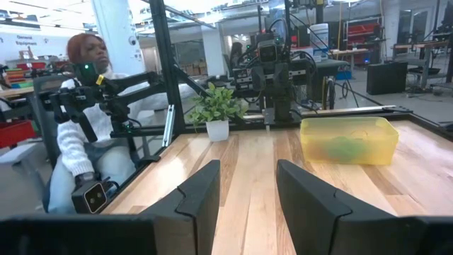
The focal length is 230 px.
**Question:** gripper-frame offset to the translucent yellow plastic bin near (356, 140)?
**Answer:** 24.8 cm right, 12.7 cm down and 32.8 cm forward

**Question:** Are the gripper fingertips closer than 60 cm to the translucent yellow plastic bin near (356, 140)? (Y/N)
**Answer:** Y

